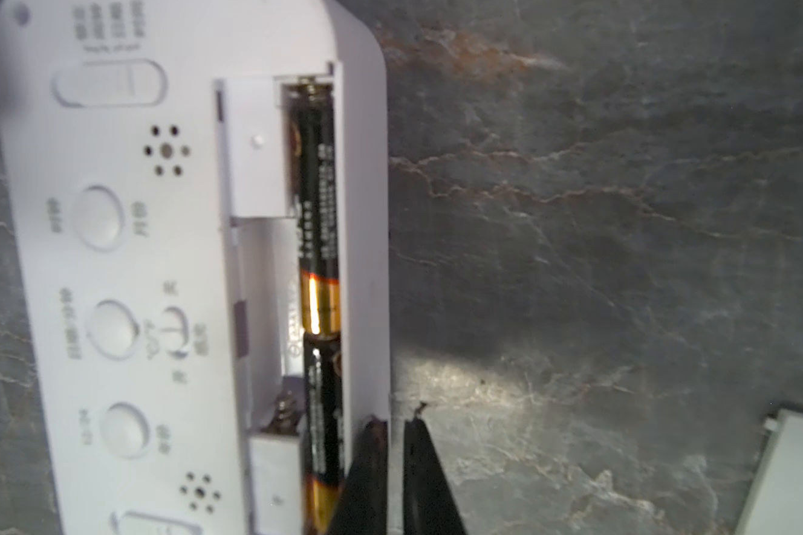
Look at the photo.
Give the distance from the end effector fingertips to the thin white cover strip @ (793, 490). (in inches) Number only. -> 4.4
